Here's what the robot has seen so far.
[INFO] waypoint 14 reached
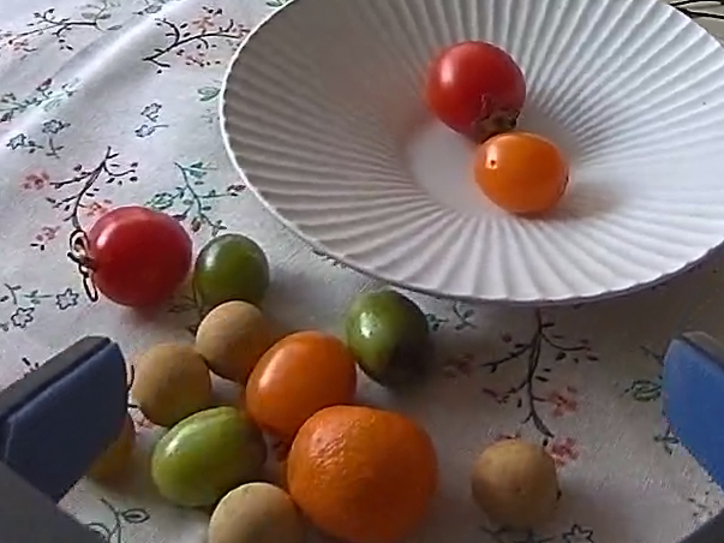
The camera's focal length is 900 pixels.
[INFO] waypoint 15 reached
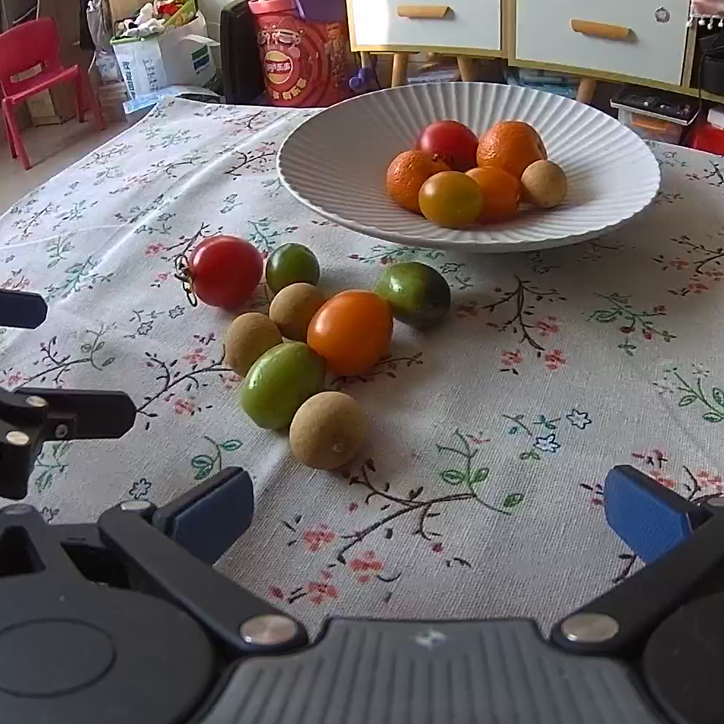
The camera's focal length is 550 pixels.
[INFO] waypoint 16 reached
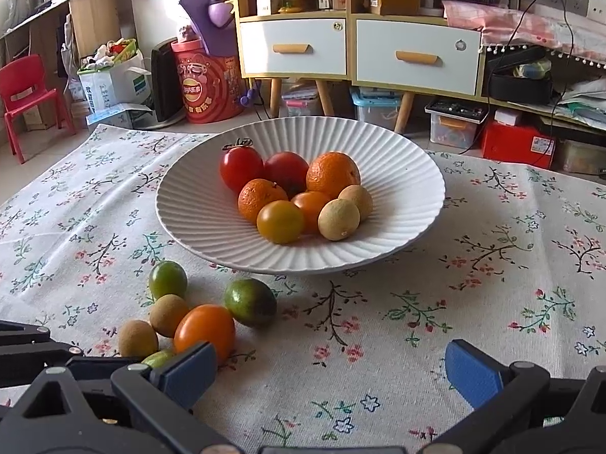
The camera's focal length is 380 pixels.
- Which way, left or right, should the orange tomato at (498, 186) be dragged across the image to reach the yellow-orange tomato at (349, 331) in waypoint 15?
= left
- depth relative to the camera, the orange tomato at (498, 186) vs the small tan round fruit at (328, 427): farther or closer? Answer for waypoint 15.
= farther
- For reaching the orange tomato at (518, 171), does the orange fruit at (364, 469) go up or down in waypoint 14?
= up
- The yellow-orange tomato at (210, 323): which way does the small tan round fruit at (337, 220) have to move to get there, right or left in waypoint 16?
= left
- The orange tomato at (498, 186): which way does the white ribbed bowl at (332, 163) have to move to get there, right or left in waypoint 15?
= right
